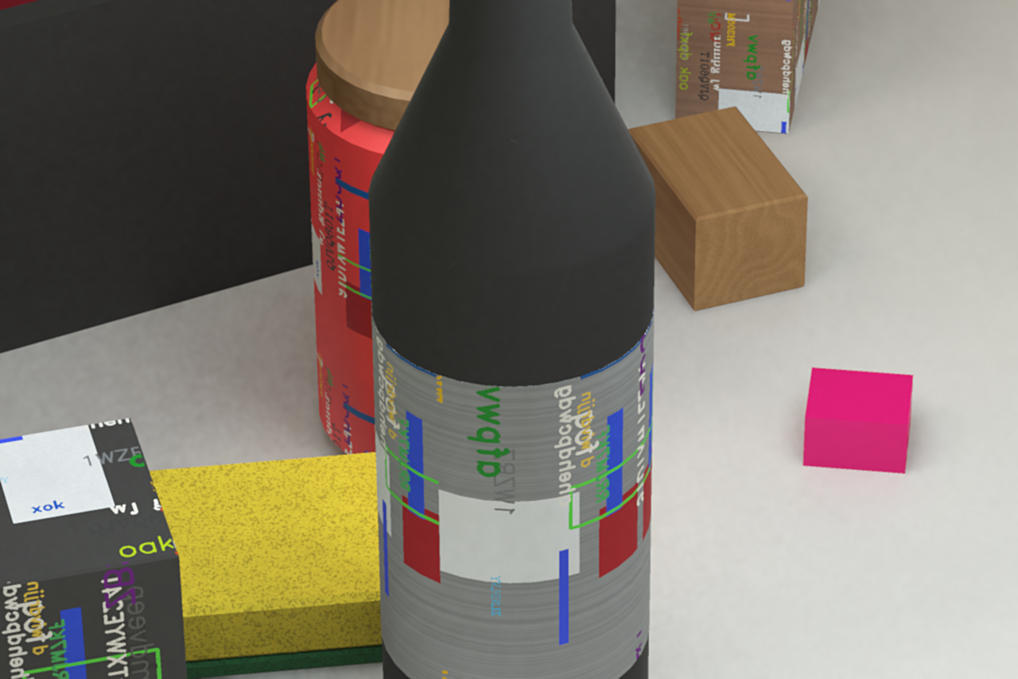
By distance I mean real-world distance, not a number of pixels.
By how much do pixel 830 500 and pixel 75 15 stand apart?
27.9 cm

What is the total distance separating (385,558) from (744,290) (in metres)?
0.264

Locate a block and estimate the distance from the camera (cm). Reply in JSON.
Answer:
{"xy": [857, 420], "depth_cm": 136.1}

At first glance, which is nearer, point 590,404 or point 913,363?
point 590,404

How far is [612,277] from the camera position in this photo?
3.759 feet

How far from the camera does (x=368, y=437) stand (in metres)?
1.358

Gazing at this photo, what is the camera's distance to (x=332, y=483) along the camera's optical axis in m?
1.324

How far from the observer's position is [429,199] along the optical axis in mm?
1136

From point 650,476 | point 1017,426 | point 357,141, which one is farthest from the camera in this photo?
point 1017,426

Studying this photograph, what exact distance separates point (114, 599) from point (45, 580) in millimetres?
21

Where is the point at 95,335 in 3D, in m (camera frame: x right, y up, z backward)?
(-0.135, 0.001, -1.434)

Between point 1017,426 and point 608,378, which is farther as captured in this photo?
point 1017,426

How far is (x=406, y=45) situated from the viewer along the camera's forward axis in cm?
130.5

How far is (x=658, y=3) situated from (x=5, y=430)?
1.105 feet

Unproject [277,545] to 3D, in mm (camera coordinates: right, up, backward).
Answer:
(-68, -61, -1300)

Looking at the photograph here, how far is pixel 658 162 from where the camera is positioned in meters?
1.448

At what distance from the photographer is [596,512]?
3.891 ft

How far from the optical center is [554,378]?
45.40 inches
